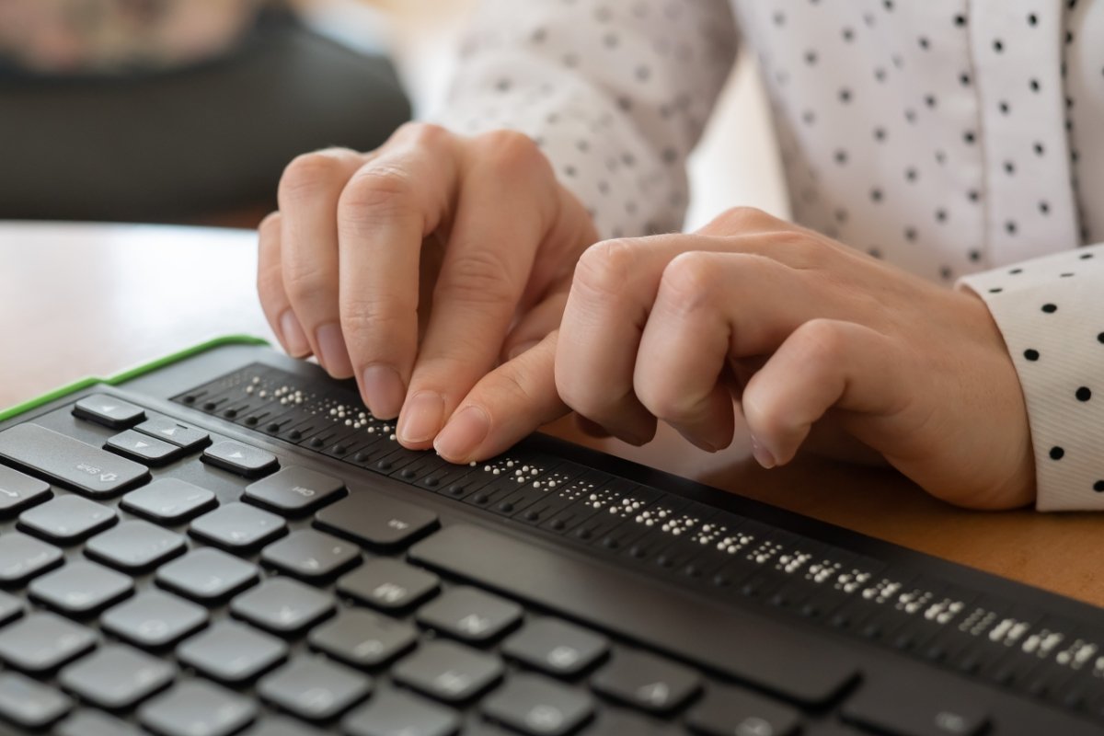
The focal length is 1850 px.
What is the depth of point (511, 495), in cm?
39.6
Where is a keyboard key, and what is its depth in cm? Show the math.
Pixel: (651, 614)
Edges: (423, 541), (850, 680)
Apparent size = sqrt((850 - 423)**2 + (680 - 541)**2) = 449 px
True size ~ 8.5 cm
Distance from the camera = focal length * true size / apparent size = 1850 * 8.5 / 449 = 35.0 cm
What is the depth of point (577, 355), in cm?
41.0
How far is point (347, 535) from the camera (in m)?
0.373
